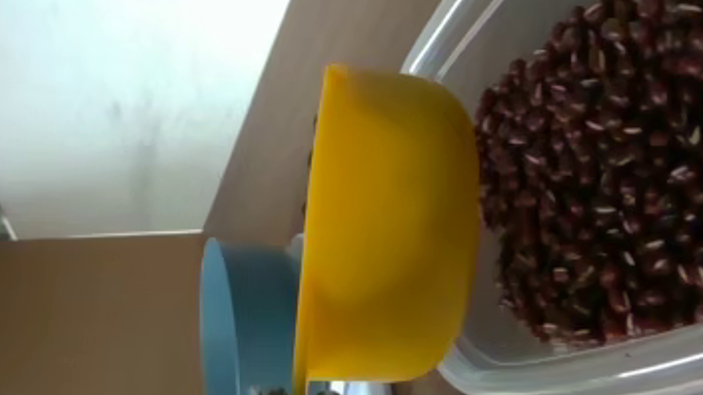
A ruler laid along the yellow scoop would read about 52 millimetres.
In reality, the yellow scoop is 28 millimetres wide.
